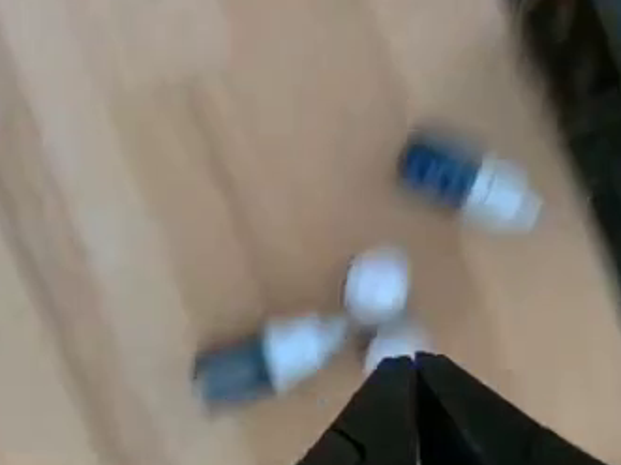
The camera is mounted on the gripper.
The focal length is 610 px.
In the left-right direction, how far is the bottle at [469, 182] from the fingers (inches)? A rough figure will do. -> Right: 1 in
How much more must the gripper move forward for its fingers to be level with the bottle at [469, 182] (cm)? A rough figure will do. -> Around 9 cm
